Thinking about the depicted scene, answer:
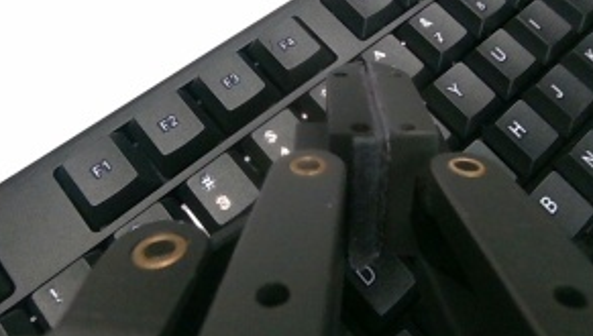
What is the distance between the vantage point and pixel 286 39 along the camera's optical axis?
120mm

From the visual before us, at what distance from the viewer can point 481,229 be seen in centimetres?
6.3

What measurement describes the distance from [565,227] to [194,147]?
0.093 meters

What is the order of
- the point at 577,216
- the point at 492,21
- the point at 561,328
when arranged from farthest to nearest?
the point at 492,21
the point at 577,216
the point at 561,328

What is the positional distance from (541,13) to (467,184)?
0.282 ft

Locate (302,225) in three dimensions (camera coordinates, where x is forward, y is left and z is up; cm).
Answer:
(6.6, -0.1, -0.8)

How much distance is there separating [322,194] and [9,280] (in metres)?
0.075

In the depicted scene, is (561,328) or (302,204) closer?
(561,328)

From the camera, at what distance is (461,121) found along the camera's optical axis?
0.114 meters

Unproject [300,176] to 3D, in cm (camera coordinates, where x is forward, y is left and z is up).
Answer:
(7.7, -0.1, -0.1)

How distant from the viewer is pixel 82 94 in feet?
0.449

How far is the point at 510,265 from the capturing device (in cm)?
5.6

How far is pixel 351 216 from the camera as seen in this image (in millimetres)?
88

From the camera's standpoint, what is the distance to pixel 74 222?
10.6 centimetres

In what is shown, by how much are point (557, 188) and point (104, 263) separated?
0.337 feet

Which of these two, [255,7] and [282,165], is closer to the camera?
[282,165]

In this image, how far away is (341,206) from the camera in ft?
0.229
